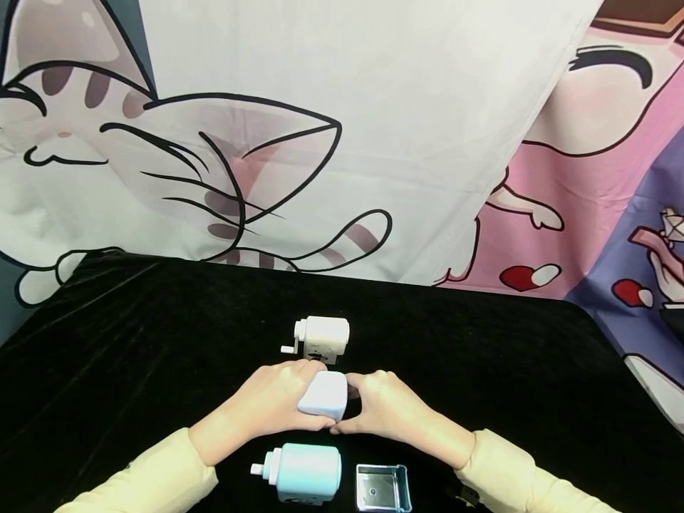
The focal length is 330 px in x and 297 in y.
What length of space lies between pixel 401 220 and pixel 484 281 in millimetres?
252

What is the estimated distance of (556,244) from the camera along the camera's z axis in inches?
24.65

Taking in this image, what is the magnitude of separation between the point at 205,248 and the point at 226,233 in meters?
0.07

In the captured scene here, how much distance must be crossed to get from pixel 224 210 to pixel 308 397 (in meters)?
0.36

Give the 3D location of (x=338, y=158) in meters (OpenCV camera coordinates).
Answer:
(-0.005, -0.162, 0.494)

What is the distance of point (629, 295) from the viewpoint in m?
0.60

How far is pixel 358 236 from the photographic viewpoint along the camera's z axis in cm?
59.9

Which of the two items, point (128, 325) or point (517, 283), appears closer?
point (128, 325)

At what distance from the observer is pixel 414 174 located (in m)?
0.51

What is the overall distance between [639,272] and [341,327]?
51.7 centimetres

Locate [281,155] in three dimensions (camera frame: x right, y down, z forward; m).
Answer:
(-0.090, -0.167, 0.490)

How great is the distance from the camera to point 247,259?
0.66 meters

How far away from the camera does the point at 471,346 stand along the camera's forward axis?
582mm

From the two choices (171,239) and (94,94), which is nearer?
(94,94)

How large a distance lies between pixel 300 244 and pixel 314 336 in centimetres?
21.5

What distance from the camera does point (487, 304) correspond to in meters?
0.69

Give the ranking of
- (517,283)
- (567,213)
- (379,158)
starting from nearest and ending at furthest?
1. (379,158)
2. (567,213)
3. (517,283)

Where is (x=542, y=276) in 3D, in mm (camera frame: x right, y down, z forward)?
(398, 43, 672)

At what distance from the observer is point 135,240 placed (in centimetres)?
63.1

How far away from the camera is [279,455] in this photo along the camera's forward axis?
1.121 feet

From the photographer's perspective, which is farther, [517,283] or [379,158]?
[517,283]

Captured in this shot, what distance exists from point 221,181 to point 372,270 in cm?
33.6

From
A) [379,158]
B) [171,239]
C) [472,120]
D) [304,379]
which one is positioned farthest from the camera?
[171,239]
